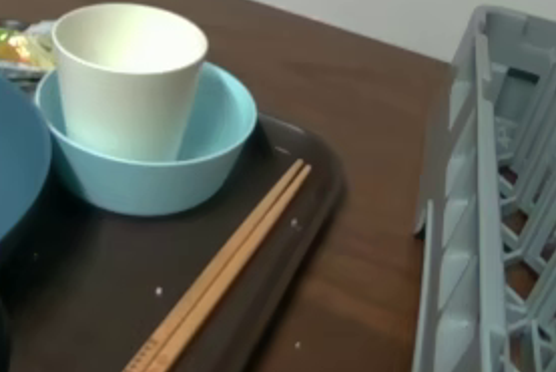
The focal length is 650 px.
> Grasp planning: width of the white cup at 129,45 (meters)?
0.066
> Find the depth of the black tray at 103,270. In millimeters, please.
310
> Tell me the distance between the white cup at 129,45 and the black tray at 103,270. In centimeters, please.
11.7
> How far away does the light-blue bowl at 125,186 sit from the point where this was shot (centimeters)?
33.0
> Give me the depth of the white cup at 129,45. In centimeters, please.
34.9
